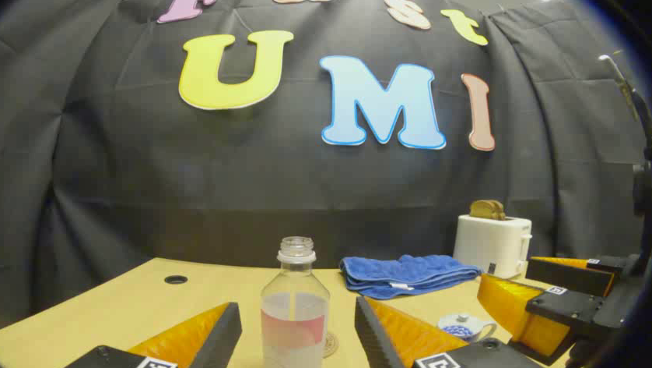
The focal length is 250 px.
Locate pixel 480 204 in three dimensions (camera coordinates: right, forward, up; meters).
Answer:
(0.464, 0.638, -0.063)

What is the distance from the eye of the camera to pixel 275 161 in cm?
63.6

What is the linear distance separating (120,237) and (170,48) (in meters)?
0.73

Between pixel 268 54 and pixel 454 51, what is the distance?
28.51 inches

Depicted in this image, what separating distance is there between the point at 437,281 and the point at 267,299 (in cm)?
49.2

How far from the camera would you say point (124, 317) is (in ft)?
0.85

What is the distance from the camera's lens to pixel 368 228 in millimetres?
664

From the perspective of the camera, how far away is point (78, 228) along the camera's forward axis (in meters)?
0.50

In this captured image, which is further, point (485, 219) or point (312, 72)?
point (312, 72)

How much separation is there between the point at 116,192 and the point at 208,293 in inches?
18.24

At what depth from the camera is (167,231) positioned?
57.4 cm

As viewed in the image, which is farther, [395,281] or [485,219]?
[485,219]

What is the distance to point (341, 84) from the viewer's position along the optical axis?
673mm

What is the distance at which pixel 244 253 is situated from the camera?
0.61 metres

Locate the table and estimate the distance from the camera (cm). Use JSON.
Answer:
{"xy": [134, 307], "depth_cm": 30.3}

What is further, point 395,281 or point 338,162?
point 338,162

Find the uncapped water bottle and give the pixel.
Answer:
(295, 319)

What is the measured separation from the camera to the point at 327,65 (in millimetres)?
674

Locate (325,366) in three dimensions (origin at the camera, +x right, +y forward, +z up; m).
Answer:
(0.011, 0.239, -0.264)
